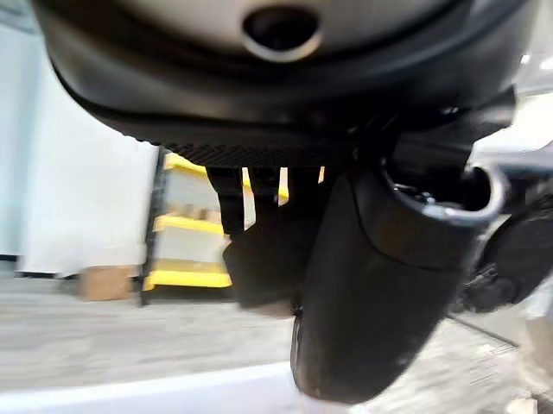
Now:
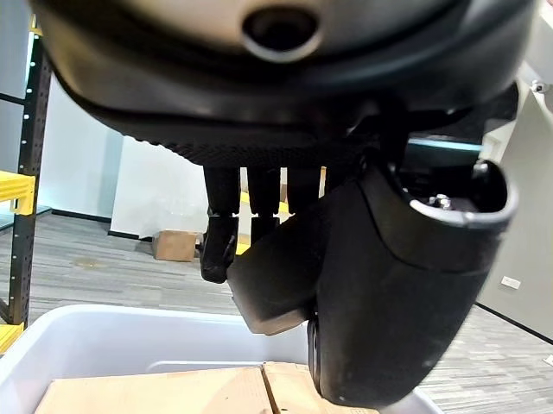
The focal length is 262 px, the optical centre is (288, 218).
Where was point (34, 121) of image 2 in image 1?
out of view
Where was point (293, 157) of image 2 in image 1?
on the gripper
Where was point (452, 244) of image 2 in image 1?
on the gripper
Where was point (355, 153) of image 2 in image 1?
on the gripper
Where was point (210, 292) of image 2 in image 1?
[151, 333]
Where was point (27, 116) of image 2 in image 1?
out of view
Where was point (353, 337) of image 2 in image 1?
on the gripper
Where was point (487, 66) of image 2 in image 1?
on the gripper
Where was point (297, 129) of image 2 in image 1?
on the gripper
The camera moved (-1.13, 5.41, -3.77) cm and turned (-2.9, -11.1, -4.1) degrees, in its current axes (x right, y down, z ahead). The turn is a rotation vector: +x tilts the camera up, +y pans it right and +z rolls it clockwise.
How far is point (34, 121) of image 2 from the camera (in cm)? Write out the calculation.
Same point in image 1: out of view, so can't triangulate
Depth ≈ 70.1 cm
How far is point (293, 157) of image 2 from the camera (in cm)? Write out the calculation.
Same point in image 1: it moves with the camera, so can't triangulate
Depth ≈ 8.8 cm
